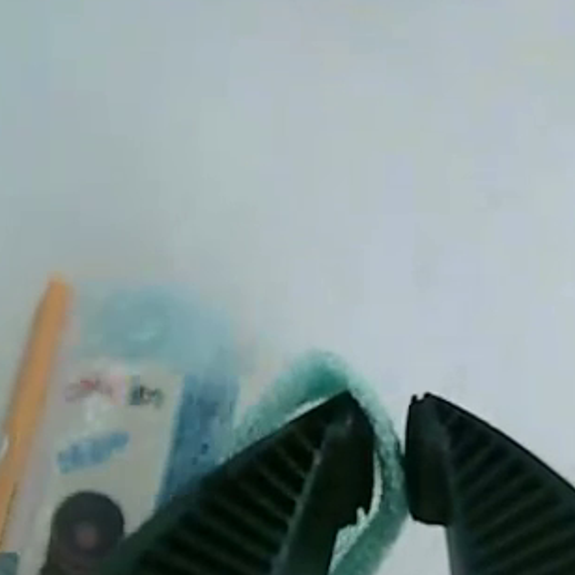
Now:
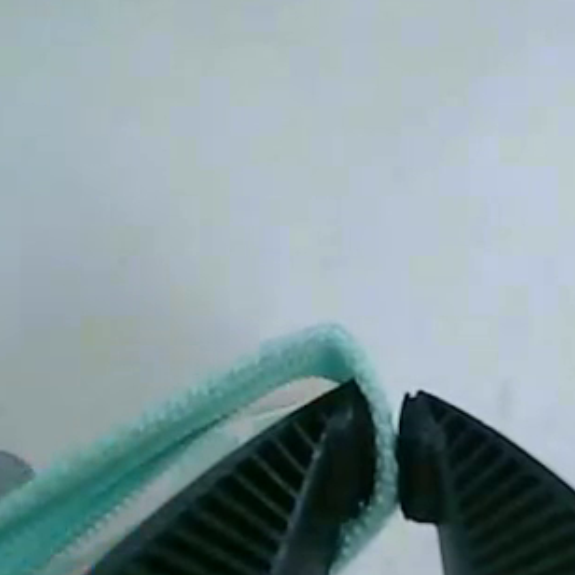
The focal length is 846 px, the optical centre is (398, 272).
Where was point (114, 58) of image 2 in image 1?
[252, 107]
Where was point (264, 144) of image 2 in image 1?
[383, 205]
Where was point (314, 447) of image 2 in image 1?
on the gripper
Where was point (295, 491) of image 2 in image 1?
on the gripper
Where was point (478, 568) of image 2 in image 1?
on the gripper
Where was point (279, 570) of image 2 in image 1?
on the gripper
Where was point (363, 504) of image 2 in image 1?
on the gripper
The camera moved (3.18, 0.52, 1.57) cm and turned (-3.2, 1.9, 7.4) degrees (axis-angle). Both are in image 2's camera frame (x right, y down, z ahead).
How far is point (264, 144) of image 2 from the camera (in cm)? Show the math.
In image 1: (383, 205)
Lens distortion: small
Without the rotation = (383, 205) rotated by (3.2, -1.9, -7.4) degrees = (343, 162)
Parallax in x = 343 − 264 = 79 px
Pixels from centre = 343 − 398 = -55 px
Depth = (focal length × move right − pixels from centre × move ahead) / parallax = (846 × 3.18 − (-55) × 1.57) / 79 = (2690.28 − (-86.35)) / 79 = 2776.63 / 79 = 35.1 cm
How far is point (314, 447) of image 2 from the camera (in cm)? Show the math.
In image 1: it moves with the camera, so can't triangulate
Depth by eye ≈ 11.7 cm
